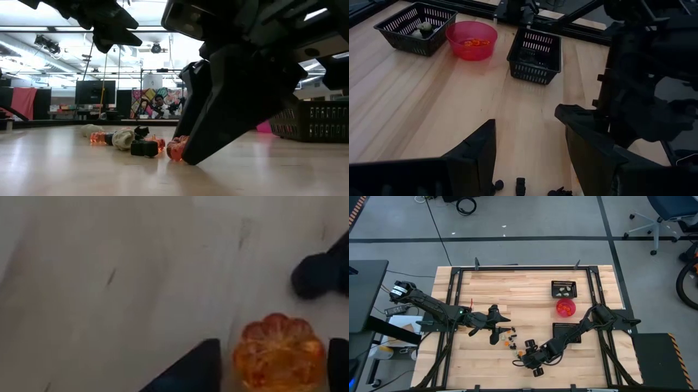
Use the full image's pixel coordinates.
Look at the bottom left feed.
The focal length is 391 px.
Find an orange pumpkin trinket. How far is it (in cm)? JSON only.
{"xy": [278, 355], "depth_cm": 9.8}
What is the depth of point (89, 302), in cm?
10.8
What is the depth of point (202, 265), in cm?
11.3
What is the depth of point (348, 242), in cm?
11.0
